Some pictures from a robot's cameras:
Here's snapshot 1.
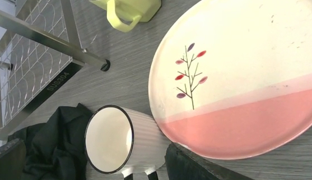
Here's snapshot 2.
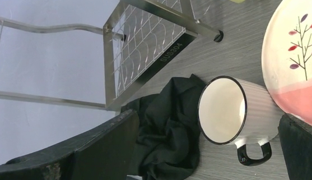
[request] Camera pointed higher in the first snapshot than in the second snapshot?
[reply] yes
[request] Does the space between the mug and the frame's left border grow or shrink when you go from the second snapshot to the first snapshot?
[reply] shrink
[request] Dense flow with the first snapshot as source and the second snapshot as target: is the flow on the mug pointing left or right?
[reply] right
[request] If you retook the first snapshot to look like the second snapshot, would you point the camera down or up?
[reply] down
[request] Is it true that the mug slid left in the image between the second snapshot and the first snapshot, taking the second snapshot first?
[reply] yes
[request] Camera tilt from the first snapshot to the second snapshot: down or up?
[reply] down
